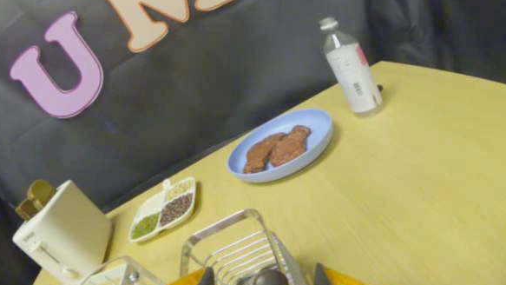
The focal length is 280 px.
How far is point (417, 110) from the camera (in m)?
0.395
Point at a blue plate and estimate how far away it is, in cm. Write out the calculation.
Pixel: (313, 118)
Opposite edges: (230, 172), (331, 121)
Span in the image = sqrt((331 - 230)^2 + (172 - 121)^2) = 113 px
Physical span: about 19.3 cm
Depth = focal length * physical span / span in the image = 280 * 19.3 / 113 = 47.8 cm
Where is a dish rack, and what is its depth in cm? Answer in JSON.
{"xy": [236, 246], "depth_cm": 32.0}
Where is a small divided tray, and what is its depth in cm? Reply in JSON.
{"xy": [163, 205], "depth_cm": 49.9}
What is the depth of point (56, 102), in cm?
64.5
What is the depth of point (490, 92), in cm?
32.9
